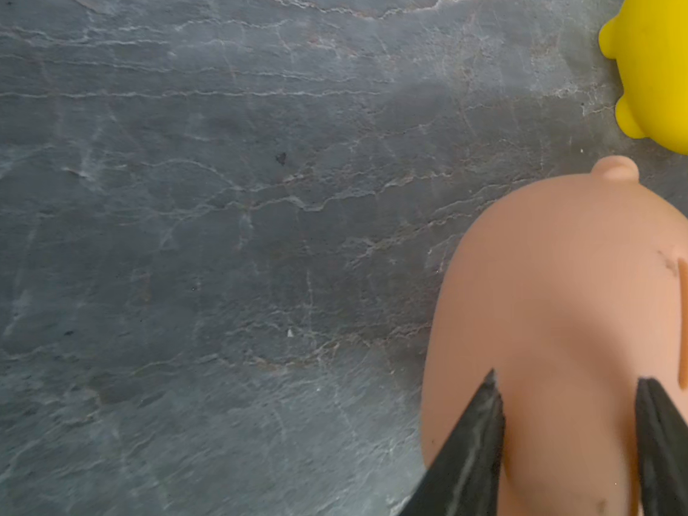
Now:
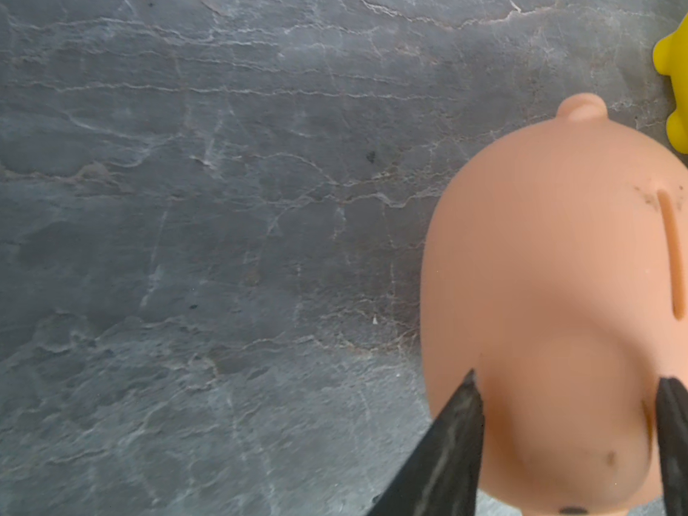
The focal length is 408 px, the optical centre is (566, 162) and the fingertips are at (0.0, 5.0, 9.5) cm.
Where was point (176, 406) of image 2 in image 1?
[51, 444]
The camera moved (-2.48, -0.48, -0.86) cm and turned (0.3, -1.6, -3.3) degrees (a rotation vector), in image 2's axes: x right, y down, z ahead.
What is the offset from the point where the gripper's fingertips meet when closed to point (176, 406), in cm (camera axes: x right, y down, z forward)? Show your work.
Match in image 1: (51, 444)
Lens distortion: small
With the camera's turn undone = (51, 444) rotated by (-0.3, 1.6, 3.3) degrees = (63, 409)
Disparity in x = 63 - 176 = -113 px
Pixels from centre = 63 - 566 = -503 px
Depth = (focal length * move right - pixels from centre * move ahead) / disparity = (408 * (-2.48) - (-503) * (-0.86)) / (-113) = (-1011.84 - 432.58) / (-113) = -1444.42 / (-113) = 12.8 cm
Right of the camera ≈ -12.3 cm
Down from the camera ≈ 7.2 cm
Offset = (right, down, depth) - fingertips = (-12.3, 7.2, 12.8) - (0.0, 5.0, 9.5) = (-12.3, 2.2, 3.3) cm
If I closed now, would that point be between the fingertips? no
